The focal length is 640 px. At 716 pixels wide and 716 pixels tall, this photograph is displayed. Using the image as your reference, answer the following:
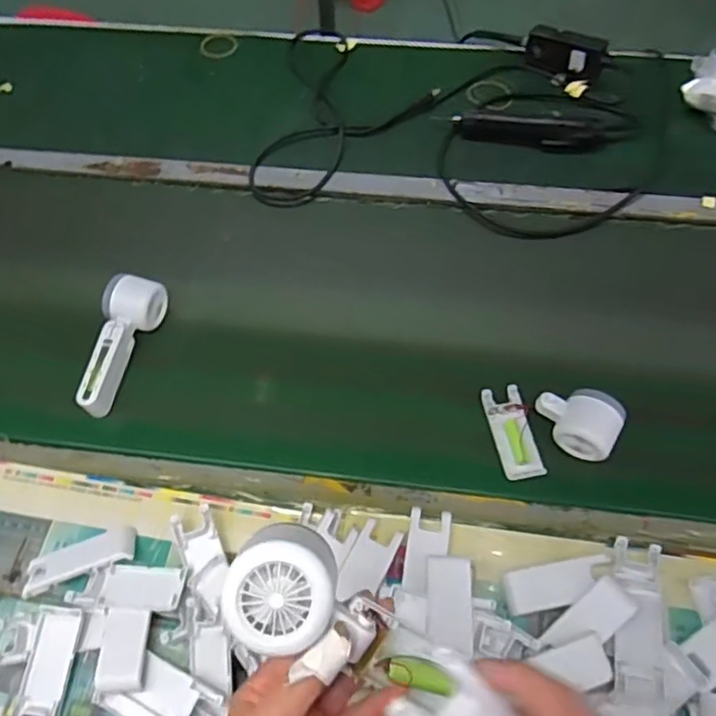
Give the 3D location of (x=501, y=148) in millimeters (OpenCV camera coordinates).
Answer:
(200, -292, 889)

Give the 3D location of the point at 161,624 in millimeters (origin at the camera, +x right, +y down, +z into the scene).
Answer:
(-177, 239, 570)

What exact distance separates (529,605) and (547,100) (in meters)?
0.715

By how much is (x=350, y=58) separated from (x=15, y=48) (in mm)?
552

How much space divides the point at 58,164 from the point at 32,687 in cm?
69.6

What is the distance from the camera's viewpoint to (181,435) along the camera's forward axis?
0.749 meters

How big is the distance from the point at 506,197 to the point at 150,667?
679 millimetres

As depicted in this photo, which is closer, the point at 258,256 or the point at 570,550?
the point at 570,550

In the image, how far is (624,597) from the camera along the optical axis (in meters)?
0.558

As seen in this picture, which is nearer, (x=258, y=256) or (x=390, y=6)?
(x=258, y=256)

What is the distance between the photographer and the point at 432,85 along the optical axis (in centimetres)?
95.1

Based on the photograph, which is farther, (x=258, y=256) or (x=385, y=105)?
(x=385, y=105)

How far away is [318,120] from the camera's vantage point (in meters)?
0.924

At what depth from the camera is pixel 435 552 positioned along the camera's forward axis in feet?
1.929

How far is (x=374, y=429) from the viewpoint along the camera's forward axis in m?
0.801

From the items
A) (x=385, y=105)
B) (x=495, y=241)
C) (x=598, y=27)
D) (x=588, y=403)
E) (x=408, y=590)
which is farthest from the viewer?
(x=598, y=27)

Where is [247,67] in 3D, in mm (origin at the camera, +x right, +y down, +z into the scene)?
(-178, -469, 1025)

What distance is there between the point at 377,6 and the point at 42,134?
1.770m

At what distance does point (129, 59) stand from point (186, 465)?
28.79 inches

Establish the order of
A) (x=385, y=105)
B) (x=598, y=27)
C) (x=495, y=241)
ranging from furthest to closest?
(x=598, y=27)
(x=385, y=105)
(x=495, y=241)

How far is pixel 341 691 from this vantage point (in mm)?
360

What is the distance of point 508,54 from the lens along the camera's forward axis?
0.984 m

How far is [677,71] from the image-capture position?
0.937m
